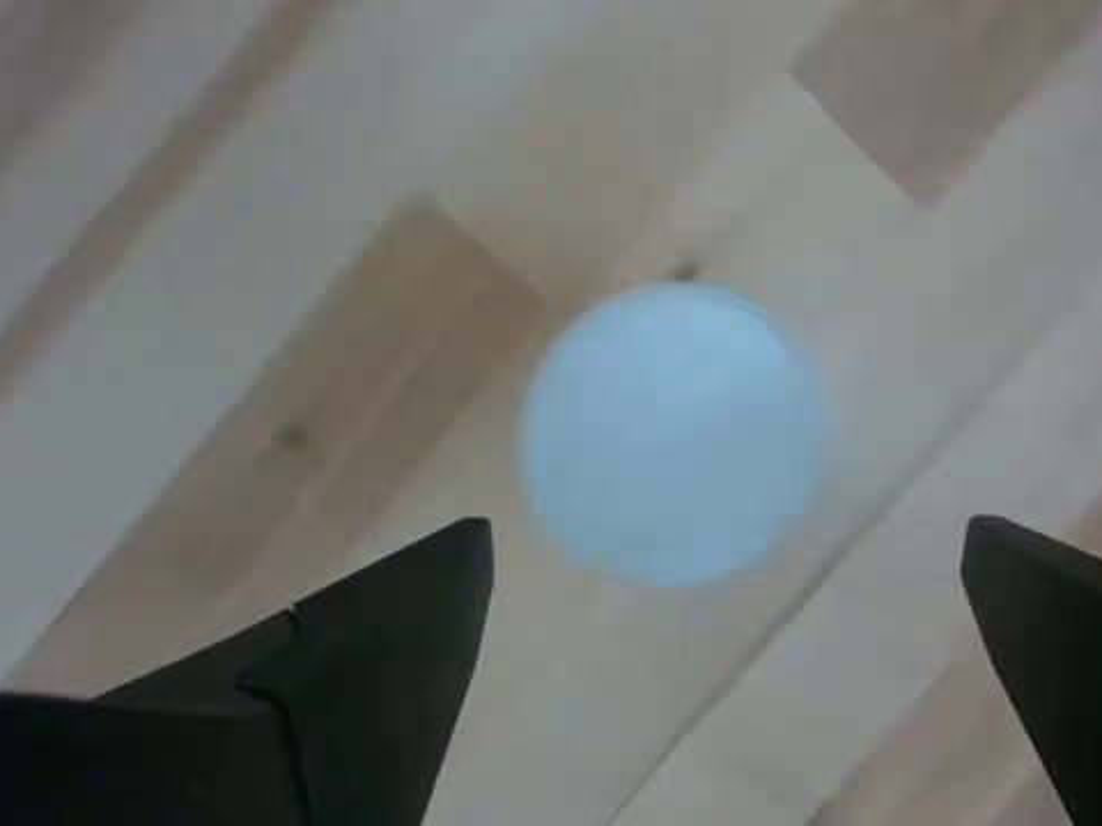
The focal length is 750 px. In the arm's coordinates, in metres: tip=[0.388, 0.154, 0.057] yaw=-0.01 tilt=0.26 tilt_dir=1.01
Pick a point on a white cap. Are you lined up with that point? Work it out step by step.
White cap: pixel (673, 432)
Spot straight below the gripper: (730, 541)
Gap right in the image ~ -0.009 m
Gap up in the image ~ 0.017 m
Image right, in the arm's axes = (cos(yaw), sin(yaw)) = (cos(-0.01), sin(-0.01)) = (1.000, -0.010)
Image up, in the arm's axes = (-sin(yaw), cos(yaw)) = (0.010, 1.000)
Move = gap right * image right + gap up * image up = -0.009 * (1.000, -0.010) + 0.017 * (0.010, 1.000) = (-0.009, 0.017) m
Goal = tip + move = (0.388, 0.154) + (-0.009, 0.017) = (0.379, 0.171) m
Length of the move = sqrt((-0.009)**2 + 0.017**2) = 0.019 m
Lined up (within 0.02 m)? 0.019 < 0.02, so yes
